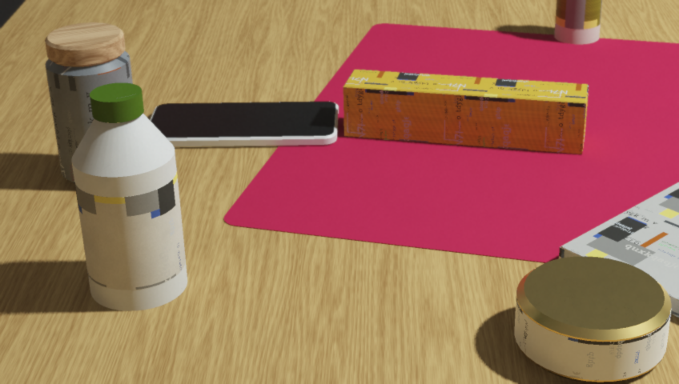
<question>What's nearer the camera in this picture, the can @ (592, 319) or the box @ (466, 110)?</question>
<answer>The can</answer>
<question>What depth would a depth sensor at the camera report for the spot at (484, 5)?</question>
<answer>About 1214 mm</answer>
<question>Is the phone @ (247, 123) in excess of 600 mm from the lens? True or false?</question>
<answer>True</answer>
